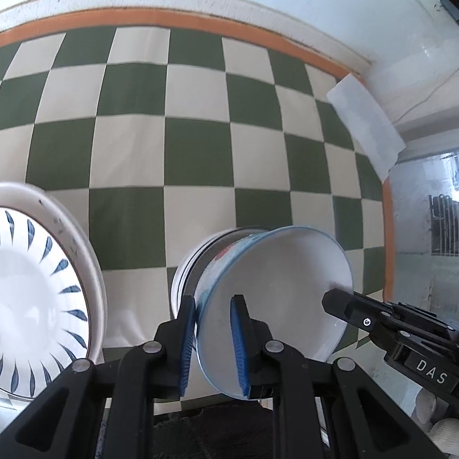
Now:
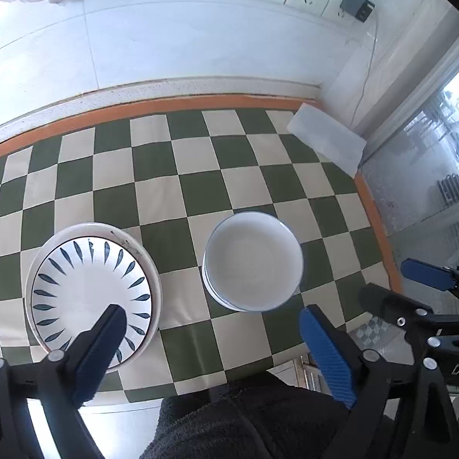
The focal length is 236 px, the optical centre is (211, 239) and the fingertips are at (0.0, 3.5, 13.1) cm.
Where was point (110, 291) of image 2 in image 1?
[35, 294]
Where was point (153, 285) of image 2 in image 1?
[92, 295]
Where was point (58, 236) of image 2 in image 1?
out of view
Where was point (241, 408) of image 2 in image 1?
[199, 431]
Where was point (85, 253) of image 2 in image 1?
[3, 233]
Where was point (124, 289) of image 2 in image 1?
[53, 294]
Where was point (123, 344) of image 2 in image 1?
[53, 369]
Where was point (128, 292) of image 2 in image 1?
[58, 300]
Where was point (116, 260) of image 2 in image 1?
[42, 251]
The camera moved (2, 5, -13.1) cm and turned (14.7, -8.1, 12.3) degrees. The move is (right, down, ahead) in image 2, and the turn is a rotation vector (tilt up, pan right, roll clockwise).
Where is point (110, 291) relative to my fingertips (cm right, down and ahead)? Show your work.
In image 1: (35, 294)
Lens distortion: too large to triangulate
Estimated depth ≈ 29.4 cm
Right of the camera ≈ -13.8 cm
Down from the camera ≈ 7.0 cm
From the fingertips = (right, down, depth) - fingertips = (-13.8, 7.0, 29.4) - (0.0, 3.5, 13.1) = (-13.8, 3.5, 16.3) cm
Is that point where the fingertips would close? no
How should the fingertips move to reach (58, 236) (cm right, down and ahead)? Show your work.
In image 1: out of view, so can't triangulate
Estimated depth ≈ 28.1 cm
Right of the camera ≈ -21.6 cm
Down from the camera ≈ -0.5 cm
From the fingertips = (right, down, depth) - fingertips = (-21.6, -0.5, 28.1) - (0.0, 3.5, 13.1) = (-21.6, -4.0, 15.0) cm
Is that point where the fingertips would close? no
